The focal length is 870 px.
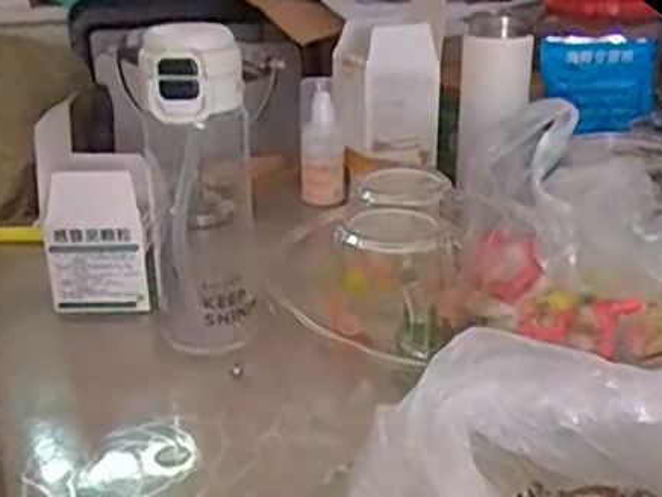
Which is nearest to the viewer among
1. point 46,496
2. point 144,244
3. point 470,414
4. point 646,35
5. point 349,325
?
point 470,414

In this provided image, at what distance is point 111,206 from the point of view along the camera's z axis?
2.414 feet

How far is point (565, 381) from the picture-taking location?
380mm

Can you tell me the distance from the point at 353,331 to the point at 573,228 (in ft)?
0.55

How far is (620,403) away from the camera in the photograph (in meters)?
0.37

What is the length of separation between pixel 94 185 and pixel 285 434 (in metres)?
0.29

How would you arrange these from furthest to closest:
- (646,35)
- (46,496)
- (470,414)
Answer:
1. (646,35)
2. (46,496)
3. (470,414)

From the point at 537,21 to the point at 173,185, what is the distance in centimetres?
60.0

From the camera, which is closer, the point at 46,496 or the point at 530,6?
the point at 46,496

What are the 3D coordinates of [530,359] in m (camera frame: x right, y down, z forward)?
(0.090, 0.050, 0.388)

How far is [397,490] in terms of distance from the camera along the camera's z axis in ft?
1.07

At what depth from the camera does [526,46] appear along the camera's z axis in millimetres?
848

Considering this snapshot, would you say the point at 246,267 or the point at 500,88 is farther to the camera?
the point at 500,88

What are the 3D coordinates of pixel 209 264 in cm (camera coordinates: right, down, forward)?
(-10.0, 1.3, 71.3)

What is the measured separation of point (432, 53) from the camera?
35.11 inches

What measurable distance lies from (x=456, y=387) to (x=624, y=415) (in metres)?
0.07

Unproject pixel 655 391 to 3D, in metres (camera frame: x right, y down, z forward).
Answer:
(0.144, 0.063, 0.383)

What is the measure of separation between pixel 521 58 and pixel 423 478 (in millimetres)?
612

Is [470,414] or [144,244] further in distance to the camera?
[144,244]

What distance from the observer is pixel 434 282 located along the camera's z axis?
0.60 metres

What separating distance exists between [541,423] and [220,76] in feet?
1.01

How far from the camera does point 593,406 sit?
375mm

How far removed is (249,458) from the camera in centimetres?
50.4
